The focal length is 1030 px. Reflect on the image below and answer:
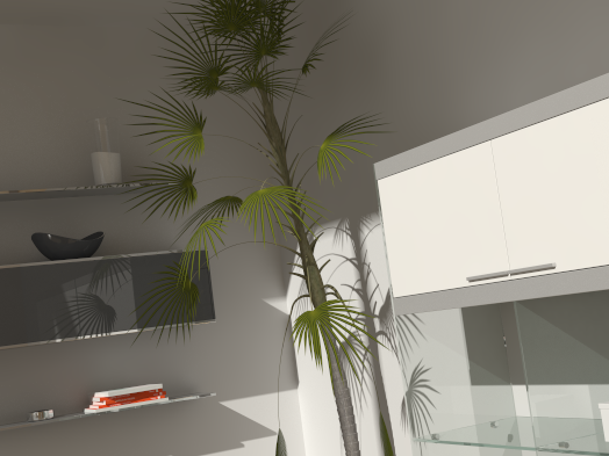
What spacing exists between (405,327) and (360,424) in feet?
3.89

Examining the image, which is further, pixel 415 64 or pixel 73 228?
pixel 73 228

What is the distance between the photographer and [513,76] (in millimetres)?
3167

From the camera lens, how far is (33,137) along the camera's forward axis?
4379 mm

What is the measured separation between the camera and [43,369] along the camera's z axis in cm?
427

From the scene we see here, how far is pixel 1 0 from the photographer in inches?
161

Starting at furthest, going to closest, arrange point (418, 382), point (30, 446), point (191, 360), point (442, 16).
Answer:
1. point (191, 360)
2. point (30, 446)
3. point (442, 16)
4. point (418, 382)

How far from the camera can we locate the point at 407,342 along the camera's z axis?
3.15m

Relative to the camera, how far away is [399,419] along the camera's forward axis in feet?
13.0

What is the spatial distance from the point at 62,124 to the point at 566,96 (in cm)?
264

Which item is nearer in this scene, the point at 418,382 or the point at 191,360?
the point at 418,382

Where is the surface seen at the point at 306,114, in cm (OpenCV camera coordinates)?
(1, -49, 446)

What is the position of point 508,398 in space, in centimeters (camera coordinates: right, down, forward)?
(65, 55, 328)

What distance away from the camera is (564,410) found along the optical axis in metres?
2.62

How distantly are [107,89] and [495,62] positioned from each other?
77.3 inches

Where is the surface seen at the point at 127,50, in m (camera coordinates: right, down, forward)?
(-0.78, -0.79, 4.61)

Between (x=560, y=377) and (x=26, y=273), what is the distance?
2.20m

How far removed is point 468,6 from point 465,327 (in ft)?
3.45

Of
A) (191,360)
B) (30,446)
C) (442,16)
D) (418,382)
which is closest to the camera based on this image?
(418,382)

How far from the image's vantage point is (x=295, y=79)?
4.52 metres

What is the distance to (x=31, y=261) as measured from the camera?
14.1 feet

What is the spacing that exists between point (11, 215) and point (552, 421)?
8.37 feet
